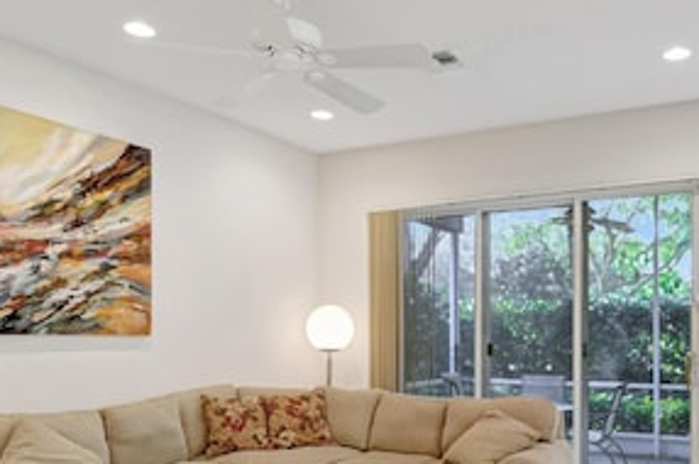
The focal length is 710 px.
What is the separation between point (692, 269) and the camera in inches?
181

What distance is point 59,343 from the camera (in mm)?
4269

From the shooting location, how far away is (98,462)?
12.0ft

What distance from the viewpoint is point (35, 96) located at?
4294mm

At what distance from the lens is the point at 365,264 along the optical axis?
608 cm

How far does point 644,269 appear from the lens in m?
4.83

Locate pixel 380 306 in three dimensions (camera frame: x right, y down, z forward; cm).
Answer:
(28, 63, 592)

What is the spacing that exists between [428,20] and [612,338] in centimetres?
264

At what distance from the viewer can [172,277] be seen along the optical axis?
4.96m

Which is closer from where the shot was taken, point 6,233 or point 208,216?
point 6,233

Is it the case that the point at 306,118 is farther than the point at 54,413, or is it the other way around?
the point at 306,118

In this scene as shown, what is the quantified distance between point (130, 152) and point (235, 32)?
4.04ft

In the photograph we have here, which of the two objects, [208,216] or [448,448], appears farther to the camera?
[208,216]

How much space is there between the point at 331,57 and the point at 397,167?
309 centimetres

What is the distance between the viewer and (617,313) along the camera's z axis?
16.1ft

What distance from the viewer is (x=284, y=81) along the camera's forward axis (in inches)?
183

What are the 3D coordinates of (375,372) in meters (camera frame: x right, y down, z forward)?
(0.23, 1.18, 5.87)

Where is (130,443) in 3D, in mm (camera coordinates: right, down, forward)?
(-1208, 1206, 4102)

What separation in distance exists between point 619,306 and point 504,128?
164 cm

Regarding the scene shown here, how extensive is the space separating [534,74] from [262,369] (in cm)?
299

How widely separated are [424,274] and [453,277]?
269 millimetres
